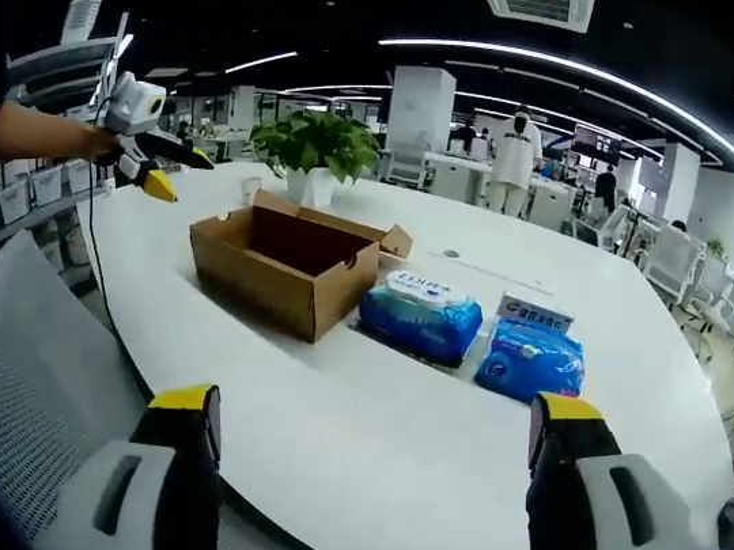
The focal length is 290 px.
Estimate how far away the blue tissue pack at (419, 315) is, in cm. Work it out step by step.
True span ~ 14.8 cm
Edge pixels: (365, 296), (474, 336)
Apparent span = sqrt((474 - 365)**2 + (336 - 296)**2) = 116 px
Distance from the camera = focal length * true span / apparent span = 290 * 14.8 / 116 = 37.0 cm
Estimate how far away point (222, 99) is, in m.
5.092
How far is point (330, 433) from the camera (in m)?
0.231
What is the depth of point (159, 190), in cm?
24.9
